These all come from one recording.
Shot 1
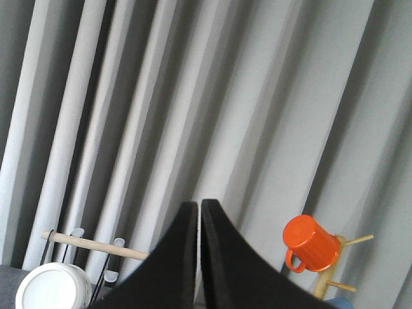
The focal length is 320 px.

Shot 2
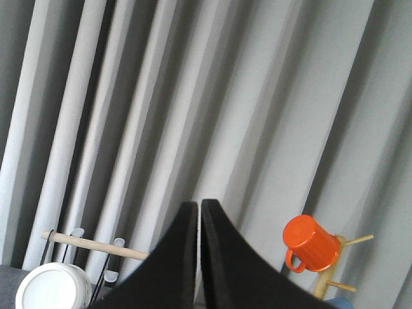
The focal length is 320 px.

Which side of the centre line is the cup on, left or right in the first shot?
Right

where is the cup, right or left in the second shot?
Right

